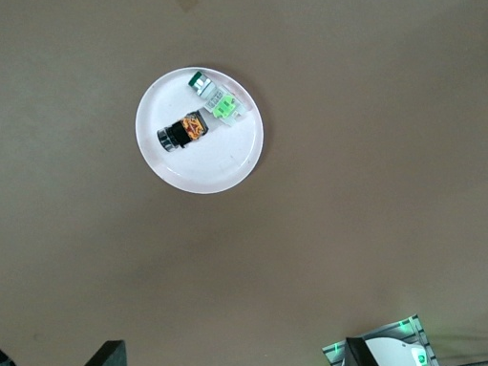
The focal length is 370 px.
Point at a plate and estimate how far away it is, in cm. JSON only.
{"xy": [213, 163], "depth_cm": 56.9}
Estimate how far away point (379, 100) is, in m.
0.52
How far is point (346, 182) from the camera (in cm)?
57.5
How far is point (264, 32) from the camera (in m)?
0.49
